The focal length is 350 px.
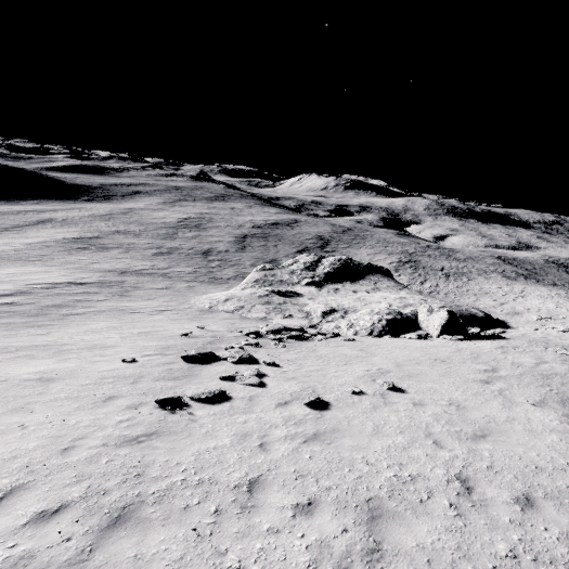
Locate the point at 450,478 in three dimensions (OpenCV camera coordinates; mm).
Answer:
(3323, 3893, 6747)

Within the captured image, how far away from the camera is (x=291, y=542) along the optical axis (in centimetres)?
510

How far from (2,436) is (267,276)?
35342 mm

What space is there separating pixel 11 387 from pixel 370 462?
10.8 meters

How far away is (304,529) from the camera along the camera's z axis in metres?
5.35

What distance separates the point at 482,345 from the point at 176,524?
18.5 m

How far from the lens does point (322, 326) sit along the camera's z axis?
25808mm

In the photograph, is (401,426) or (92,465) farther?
(401,426)

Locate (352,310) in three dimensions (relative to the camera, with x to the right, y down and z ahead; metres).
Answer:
(6.05, 2.36, 30.38)

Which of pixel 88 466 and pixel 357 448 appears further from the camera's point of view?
pixel 357 448

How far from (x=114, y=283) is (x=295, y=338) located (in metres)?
24.0

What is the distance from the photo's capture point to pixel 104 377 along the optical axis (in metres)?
11.9

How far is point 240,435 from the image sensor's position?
321 inches

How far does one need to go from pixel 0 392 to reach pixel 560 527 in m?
13.9

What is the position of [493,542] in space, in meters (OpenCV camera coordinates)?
(3.30, 4.07, 5.26)

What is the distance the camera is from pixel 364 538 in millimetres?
5226

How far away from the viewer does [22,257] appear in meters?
46.4

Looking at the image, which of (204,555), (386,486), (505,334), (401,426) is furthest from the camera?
(505,334)

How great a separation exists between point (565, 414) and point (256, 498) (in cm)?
966

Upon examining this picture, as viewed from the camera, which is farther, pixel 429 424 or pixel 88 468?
pixel 429 424

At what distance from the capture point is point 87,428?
829 centimetres

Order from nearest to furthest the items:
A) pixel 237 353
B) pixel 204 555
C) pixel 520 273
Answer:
pixel 204 555 < pixel 237 353 < pixel 520 273

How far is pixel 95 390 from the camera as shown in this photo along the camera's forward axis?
35.2ft
